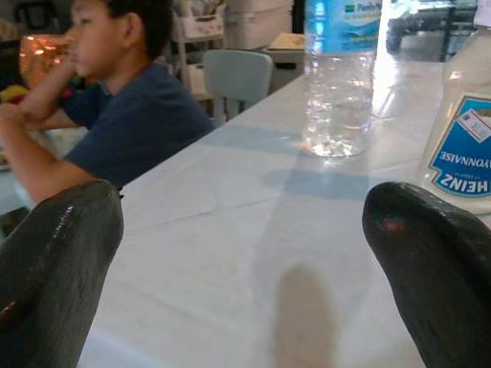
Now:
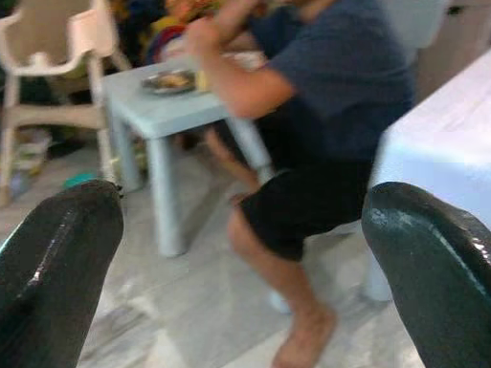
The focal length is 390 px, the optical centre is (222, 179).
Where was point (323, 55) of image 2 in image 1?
[114, 132]
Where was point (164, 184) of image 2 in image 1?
hidden
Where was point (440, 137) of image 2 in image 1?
hidden
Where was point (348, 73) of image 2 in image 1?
[144, 146]
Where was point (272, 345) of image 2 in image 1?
out of view
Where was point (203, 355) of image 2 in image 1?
out of view
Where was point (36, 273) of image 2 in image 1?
on the gripper
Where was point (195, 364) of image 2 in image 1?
out of view
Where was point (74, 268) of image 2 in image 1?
on the gripper
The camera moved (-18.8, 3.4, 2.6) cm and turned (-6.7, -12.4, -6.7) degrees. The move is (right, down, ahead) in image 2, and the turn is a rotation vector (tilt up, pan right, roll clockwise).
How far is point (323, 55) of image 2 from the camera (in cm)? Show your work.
In image 1: (114, 132)
Lens distortion: small
Without the rotation = (114, 132) rotated by (6.7, 12.4, 6.7) degrees = (208, 80)
Parallax in x = 208 - 323 = -115 px
Pixels from centre = 208 - 222 = -14 px
Depth = (focal length * move right - pixels from centre * move ahead) / parallax = (390 * (-18.8) - (-14) * 2.6) / (-115) = (-7332 - (-36.4)) / (-115) = -7295.6 / (-115) = 63.4 cm
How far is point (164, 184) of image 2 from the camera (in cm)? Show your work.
In image 1: hidden, so can't triangulate
Estimated depth: about 105.1 cm
